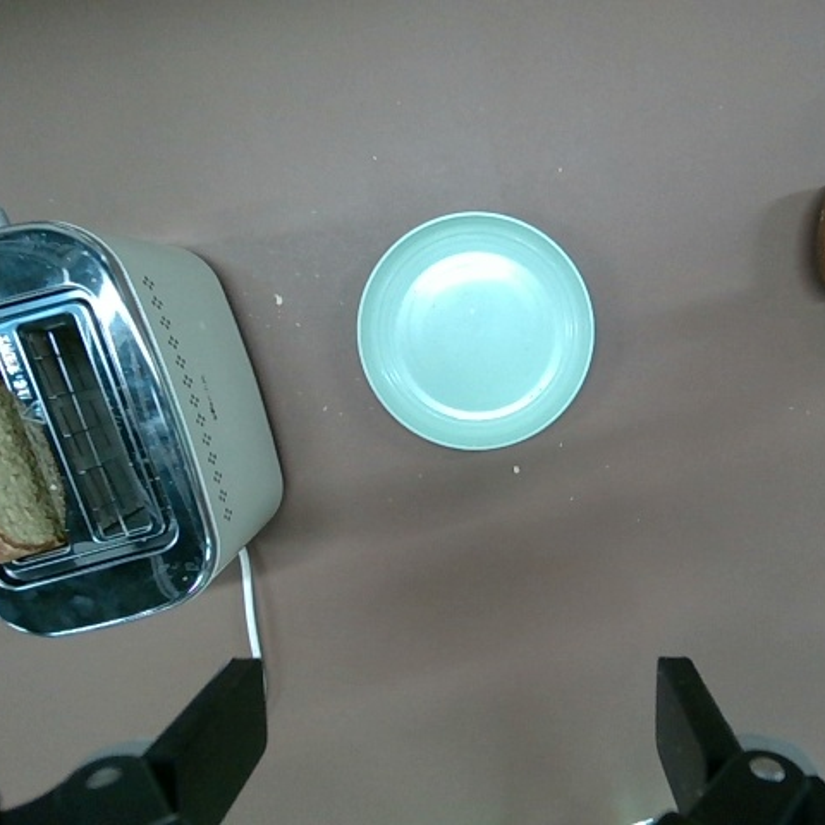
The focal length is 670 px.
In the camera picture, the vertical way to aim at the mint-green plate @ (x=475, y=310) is up.
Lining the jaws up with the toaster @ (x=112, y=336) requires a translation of 22.3 centimetres to the left and 9.2 centimetres up.
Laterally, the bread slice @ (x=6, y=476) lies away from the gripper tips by 28.7 centimetres to the left.
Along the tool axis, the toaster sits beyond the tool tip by 23.5 centimetres.
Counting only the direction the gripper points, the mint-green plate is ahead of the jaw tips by 42.3 centimetres.
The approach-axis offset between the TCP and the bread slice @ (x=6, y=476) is 22.8 centimetres.
